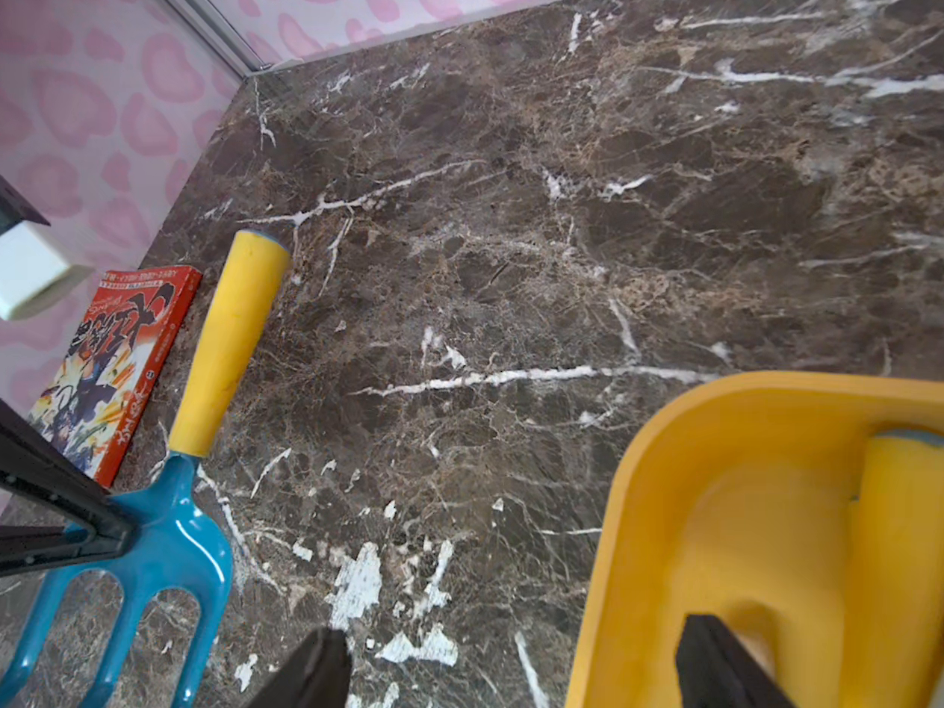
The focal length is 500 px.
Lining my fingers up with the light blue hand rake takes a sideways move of 14.8 cm to the left.
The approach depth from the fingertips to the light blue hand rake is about 10.2 cm.
